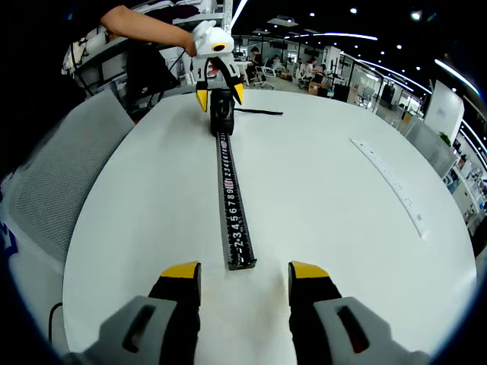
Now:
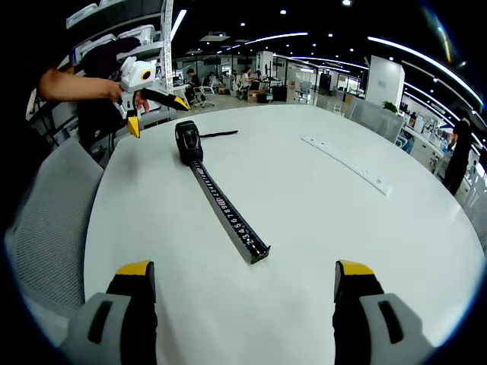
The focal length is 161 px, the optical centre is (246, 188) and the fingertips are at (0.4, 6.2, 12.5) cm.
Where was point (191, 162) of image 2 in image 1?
[218, 133]
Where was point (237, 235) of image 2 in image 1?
[227, 230]
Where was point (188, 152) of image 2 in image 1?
[217, 121]
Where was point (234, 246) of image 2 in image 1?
[221, 242]
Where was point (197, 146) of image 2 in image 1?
[228, 117]
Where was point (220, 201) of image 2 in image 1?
[228, 184]
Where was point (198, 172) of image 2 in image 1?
[220, 145]
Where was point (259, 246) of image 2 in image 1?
[246, 254]
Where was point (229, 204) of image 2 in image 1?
[237, 189]
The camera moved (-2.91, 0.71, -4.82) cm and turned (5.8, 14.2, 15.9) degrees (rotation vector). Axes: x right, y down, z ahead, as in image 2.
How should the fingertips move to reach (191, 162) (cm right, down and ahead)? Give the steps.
In image 1: (218, 133)
Lens distortion: small
Without the rotation = (218, 133) rotated by (-5.8, -14.2, -15.9) degrees = (163, 162)
Disparity in x = 163 − 191 = -28 px
Pixels from centre = 163 − 246 = -83 px
Depth = (focal length × move right − pixels from centre × move ahead) / disparity = (161 × (-2.91) − (-83) × (-4.82)) / (-28) = (-468.51 − 400.06) / (-28) = -868.57 / (-28) = 31.0 cm
Right of the camera ≈ -11.1 cm
Down from the camera ≈ -5.2 cm
Offset = (right, down, depth) − fingertips = (-11.1, -5.2, 31.0) − (0.4, 6.2, 12.5) = (-11.5, -11.4, 18.5) cm
Between the fingers? no
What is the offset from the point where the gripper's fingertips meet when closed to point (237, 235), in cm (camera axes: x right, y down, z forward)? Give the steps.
In image 1: (227, 230)
Lens distortion: small
Without the rotation = (227, 230) rotated by (-5.8, -14.2, -15.9) degrees = (200, 260)
Disparity in x = 200 − 237 = -37 px
Pixels from centre = 200 − 246 = -46 px
Depth = (focal length × move right − pixels from centre × move ahead) / disparity = (161 × (-2.91) − (-46) × (-4.82)) / (-37) = (-468.51 − 221.72) / (-37) = -690.23 / (-37) = 18.7 cm
Right of the camera ≈ -1.1 cm
Down from the camera ≈ 5.6 cm
Offset = (right, down, depth) − fingertips = (-1.1, 5.6, 18.7) − (0.4, 6.2, 12.5) = (-1.5, -0.6, 6.2) cm
Between the fingers? no
